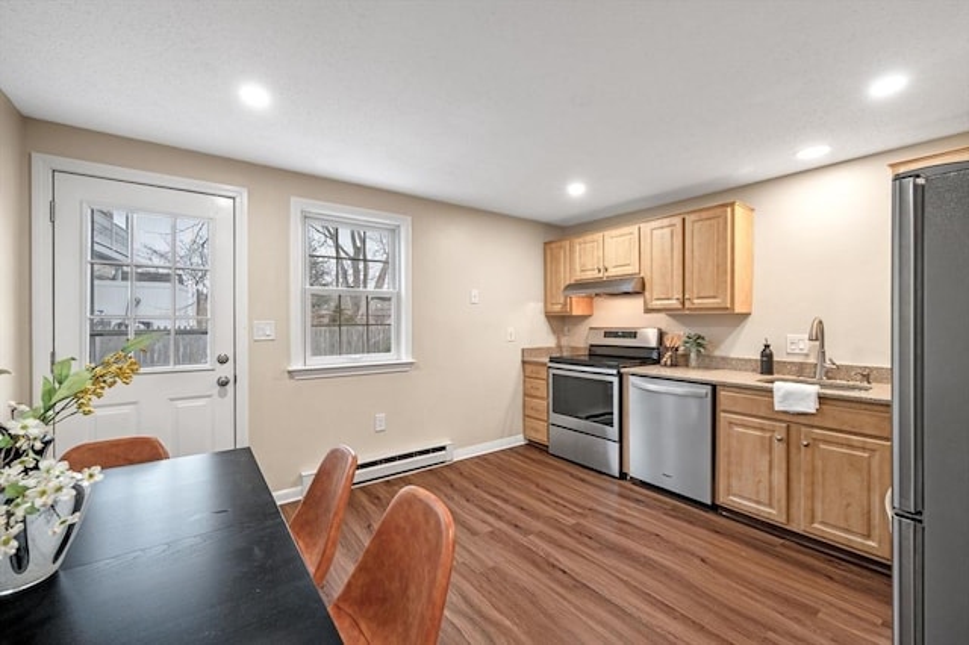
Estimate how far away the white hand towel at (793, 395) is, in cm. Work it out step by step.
Edge pixels: (773, 397), (819, 397)
Physical size ≈ 25.6 cm
Apparent size = 819 - 773 = 46 px
Focal length ≈ 440 px
Depth = focal length · physical size / apparent size = 440 · 25.6 / 46 = 244.9 cm
